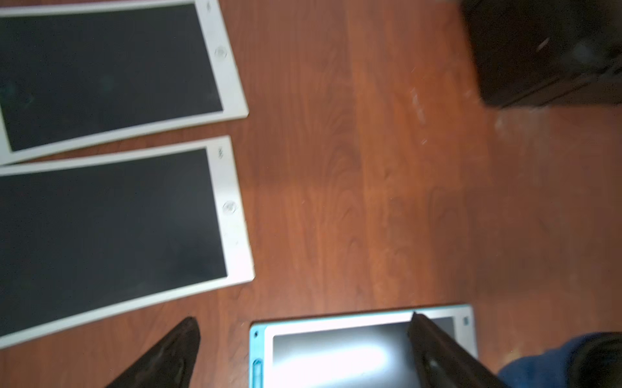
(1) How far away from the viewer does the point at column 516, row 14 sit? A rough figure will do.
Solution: 27 centimeters
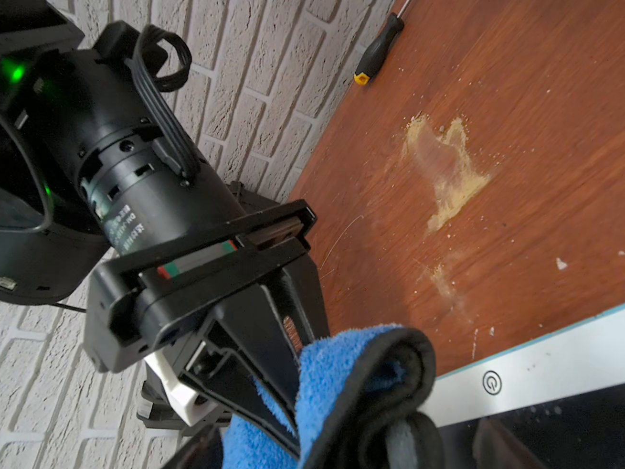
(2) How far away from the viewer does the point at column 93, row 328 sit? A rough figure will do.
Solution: 13 centimeters
